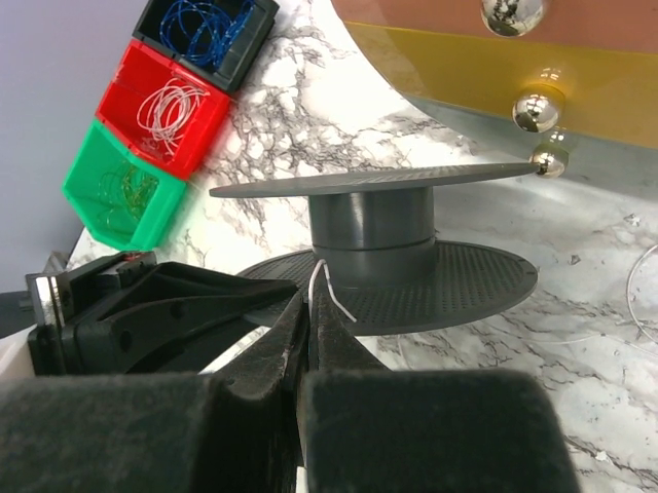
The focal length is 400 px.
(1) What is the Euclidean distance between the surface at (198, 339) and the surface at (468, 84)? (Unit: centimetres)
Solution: 19 centimetres
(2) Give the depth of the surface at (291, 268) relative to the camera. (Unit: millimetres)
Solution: 276 millimetres
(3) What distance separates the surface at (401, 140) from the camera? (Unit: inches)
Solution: 15 inches
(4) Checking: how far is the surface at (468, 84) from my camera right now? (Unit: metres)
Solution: 0.22 metres
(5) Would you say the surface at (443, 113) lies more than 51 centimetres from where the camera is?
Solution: no
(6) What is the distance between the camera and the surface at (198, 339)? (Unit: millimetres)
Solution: 193 millimetres
